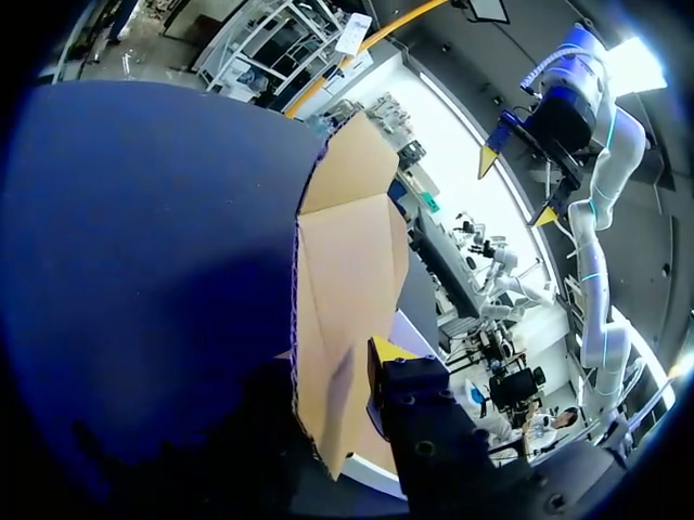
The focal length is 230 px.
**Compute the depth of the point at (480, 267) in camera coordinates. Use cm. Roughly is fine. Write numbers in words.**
three hundred seventy-eight centimetres

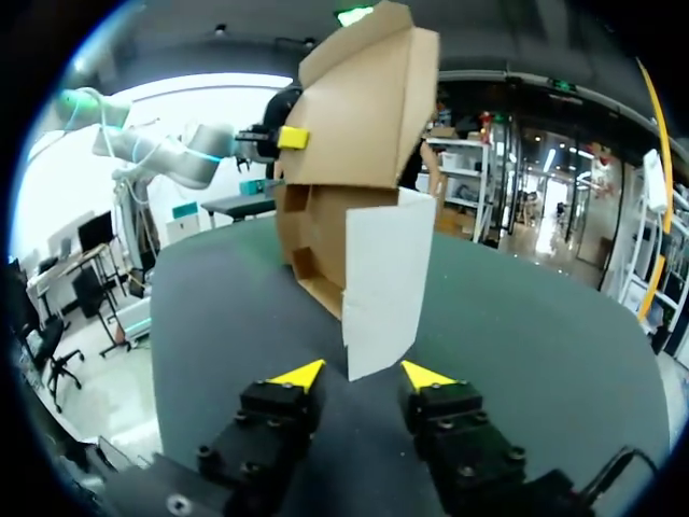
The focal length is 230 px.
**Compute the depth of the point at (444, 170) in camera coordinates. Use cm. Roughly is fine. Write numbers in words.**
two hundred thirty-one centimetres

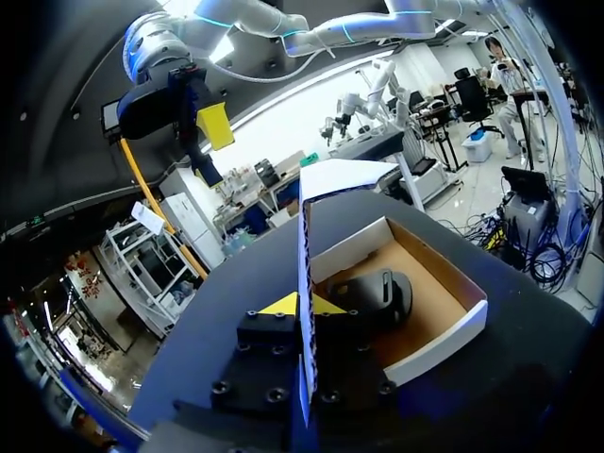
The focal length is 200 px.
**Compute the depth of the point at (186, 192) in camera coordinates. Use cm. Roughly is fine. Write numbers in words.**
four hundred twenty centimetres

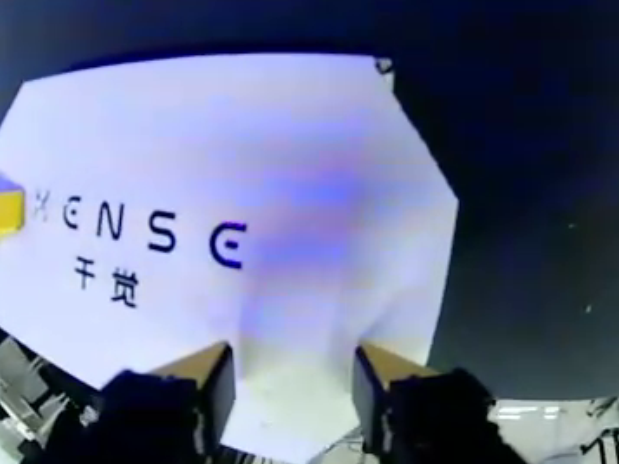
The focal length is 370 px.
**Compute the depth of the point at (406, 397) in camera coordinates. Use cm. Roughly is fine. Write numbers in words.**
eight centimetres

